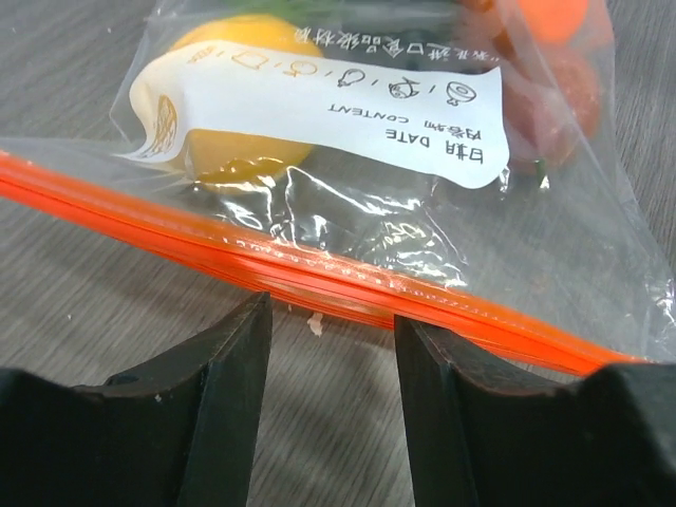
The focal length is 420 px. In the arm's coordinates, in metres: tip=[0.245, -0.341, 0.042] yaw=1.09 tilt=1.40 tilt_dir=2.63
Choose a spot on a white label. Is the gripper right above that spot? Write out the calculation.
White label: pixel (424, 121)
Spot straight below the gripper: (332, 302)
Offset right in the image ≈ 0.020 m
Offset up in the image ≈ 0.035 m
Image right, in the arm's axes = (cos(yaw), sin(yaw)) = (cos(1.09), sin(1.09)) = (0.462, 0.887)
Image up, in the arm's axes = (-sin(yaw), cos(yaw)) = (-0.887, 0.462)
Move = offset right · image right + offset up · image up = 0.020 · (0.462, 0.887) + 0.035 · (-0.887, 0.462) = (-0.022, 0.034) m
New position = tip + move = (0.245, -0.341) + (-0.022, 0.034) = (0.223, -0.307) m
Distance to move = √((-0.022)² + 0.034²) = 0.040 m
Lined up (within 0.02 m)? 0.040 ≥ 0.02, so no
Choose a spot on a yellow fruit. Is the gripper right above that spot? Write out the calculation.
Yellow fruit: pixel (228, 161)
Spot straight below the gripper: (332, 302)
Offset right in the image ≈ -0.035 m
Offset up in the image ≈ 0.020 m
Image right, in the arm's axes = (cos(yaw), sin(yaw)) = (cos(1.09), sin(1.09)) = (0.462, 0.887)
Image up, in the arm's axes = (-sin(yaw), cos(yaw)) = (-0.887, 0.462)
Move = offset right · image right + offset up · image up = -0.035 · (0.462, 0.887) + 0.020 · (-0.887, 0.462) = (-0.034, -0.022) m
New position = tip + move = (0.245, -0.341) + (-0.034, -0.022) = (0.211, -0.363) m
Distance to move = √((-0.034)² + (-0.022)²) = 0.040 m
Lined up (within 0.02 m)? 0.040 ≥ 0.02, so no
